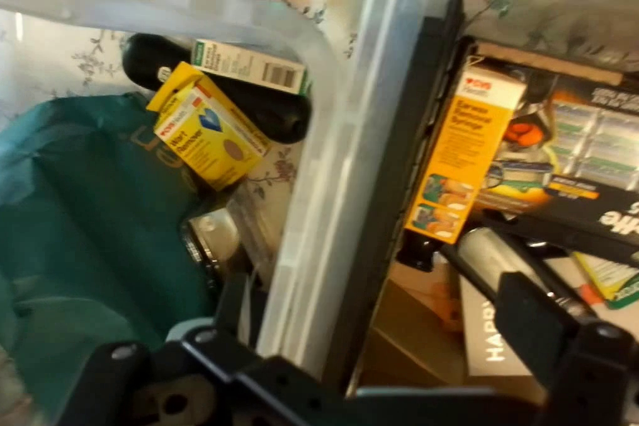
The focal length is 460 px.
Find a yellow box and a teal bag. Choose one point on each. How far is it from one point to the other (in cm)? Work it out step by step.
Yellow box: pixel (212, 136), depth ≈ 44.8 cm
Teal bag: pixel (47, 249), depth ≈ 29.4 cm
Offset across the image ≈ 13.0 cm
Depth offset = 44.8 - 29.4 = 15.4 cm
Distance = √(offset across the image² + depth offset²) = √(13.0² + 15.4²) = 20.2 cm
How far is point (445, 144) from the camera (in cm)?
34.9
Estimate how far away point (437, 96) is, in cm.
32.6
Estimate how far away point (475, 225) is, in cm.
41.0
